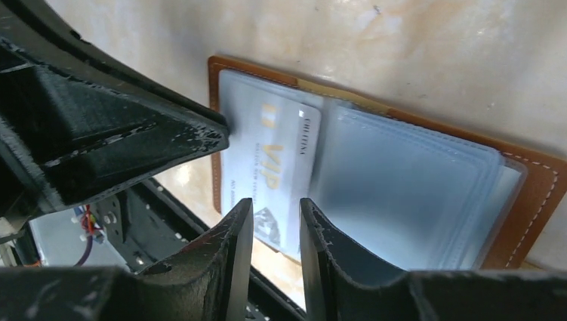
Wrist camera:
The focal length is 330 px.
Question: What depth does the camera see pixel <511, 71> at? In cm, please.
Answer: 9.9 cm

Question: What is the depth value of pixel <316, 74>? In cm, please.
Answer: 14.2 cm

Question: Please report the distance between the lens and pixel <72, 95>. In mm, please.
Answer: 132 mm

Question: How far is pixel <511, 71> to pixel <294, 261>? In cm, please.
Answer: 14.3 cm

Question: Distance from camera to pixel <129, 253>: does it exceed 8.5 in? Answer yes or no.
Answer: Yes

